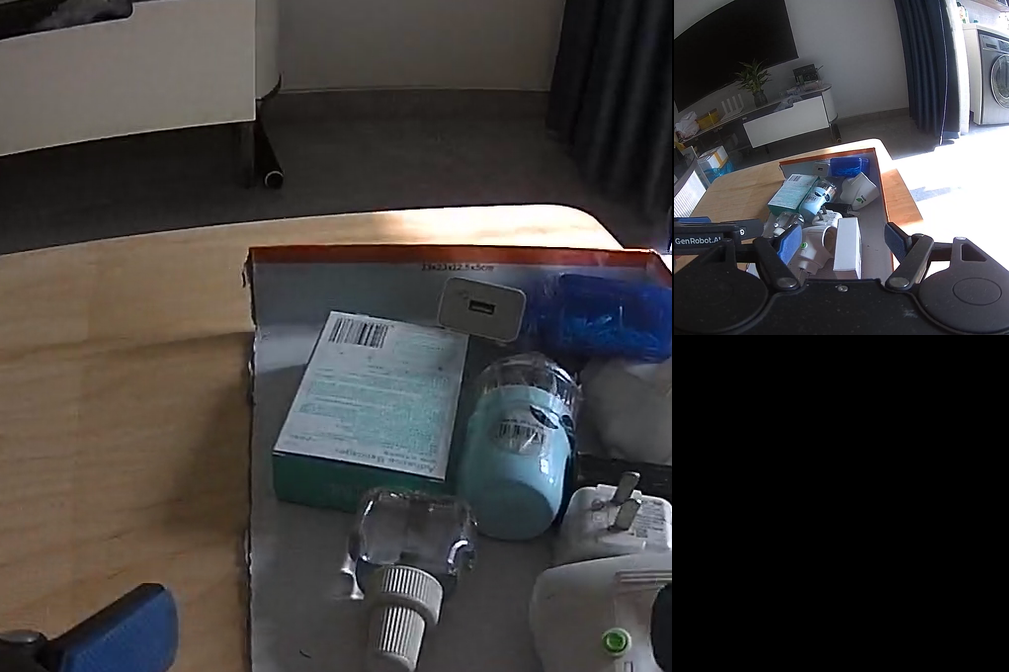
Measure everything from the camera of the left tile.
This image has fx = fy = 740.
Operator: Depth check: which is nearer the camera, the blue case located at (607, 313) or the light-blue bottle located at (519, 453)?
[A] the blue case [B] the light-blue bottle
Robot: B
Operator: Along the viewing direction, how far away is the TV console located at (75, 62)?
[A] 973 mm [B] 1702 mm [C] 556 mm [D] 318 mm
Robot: A
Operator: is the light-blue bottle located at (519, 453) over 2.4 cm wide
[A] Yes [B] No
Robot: A
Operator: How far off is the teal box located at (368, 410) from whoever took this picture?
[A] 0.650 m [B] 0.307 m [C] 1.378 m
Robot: B
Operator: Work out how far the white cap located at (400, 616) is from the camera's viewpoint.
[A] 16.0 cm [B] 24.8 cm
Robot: B
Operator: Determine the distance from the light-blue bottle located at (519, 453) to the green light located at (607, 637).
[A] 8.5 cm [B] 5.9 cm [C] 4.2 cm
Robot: A
